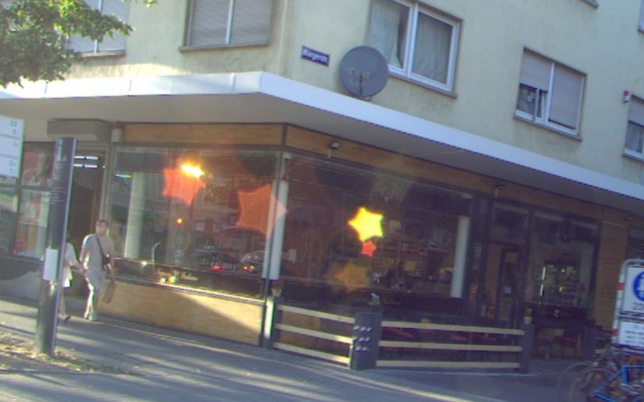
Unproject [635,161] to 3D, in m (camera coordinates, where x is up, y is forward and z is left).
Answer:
(1.05, 18.55, -7.85)

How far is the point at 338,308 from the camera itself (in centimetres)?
1263

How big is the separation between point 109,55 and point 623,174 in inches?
464

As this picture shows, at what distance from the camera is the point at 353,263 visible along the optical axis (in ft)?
65.3

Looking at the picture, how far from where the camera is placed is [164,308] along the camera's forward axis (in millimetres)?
14762

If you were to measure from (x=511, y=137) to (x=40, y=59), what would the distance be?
9270 mm

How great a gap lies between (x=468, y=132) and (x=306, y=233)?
510 cm

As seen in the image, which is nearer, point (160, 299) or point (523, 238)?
point (160, 299)

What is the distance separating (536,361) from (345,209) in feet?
20.6

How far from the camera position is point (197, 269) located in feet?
56.8

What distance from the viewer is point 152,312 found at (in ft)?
49.2

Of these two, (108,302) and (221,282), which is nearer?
(221,282)

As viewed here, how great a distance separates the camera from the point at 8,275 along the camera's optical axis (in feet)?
61.0

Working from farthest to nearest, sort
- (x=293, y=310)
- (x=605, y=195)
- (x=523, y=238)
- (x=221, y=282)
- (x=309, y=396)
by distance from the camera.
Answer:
1. (x=523, y=238)
2. (x=605, y=195)
3. (x=221, y=282)
4. (x=293, y=310)
5. (x=309, y=396)

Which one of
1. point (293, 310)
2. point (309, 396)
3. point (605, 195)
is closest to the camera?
point (309, 396)

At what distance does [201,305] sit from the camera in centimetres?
1408

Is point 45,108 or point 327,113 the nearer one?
point 327,113

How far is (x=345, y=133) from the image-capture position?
1333 centimetres

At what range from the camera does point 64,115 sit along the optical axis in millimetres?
16417

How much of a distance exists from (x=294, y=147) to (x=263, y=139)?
57 cm

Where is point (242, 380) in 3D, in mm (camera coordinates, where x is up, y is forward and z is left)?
(-2276, 10371, 1034)

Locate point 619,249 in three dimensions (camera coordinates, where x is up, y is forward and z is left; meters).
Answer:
(-1.08, 18.22, -7.35)

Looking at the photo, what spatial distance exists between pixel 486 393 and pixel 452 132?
436 cm
